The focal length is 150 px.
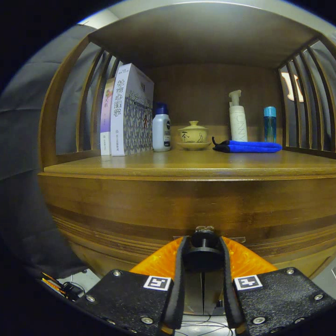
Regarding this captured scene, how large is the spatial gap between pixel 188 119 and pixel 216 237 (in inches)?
16.38

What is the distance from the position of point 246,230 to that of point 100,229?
17.6 centimetres

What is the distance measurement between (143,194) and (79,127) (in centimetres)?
25.3

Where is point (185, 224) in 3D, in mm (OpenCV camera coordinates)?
(15, 63, 140)

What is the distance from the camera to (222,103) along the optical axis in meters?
0.422

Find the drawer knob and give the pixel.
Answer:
(203, 246)

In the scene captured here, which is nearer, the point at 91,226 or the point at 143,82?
the point at 91,226

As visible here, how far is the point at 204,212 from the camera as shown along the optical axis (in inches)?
5.25

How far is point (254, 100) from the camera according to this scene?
0.390 m

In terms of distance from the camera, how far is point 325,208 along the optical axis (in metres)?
0.095

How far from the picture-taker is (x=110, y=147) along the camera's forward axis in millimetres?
343

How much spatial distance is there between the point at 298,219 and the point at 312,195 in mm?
35

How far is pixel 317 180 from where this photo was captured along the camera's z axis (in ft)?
0.316

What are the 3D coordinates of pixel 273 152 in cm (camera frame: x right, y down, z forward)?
(22.6, -4.2, 27.3)

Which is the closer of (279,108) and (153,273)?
(153,273)

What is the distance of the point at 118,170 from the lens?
0.507 feet

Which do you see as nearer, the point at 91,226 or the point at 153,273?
the point at 153,273

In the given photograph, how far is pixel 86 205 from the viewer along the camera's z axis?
172 millimetres
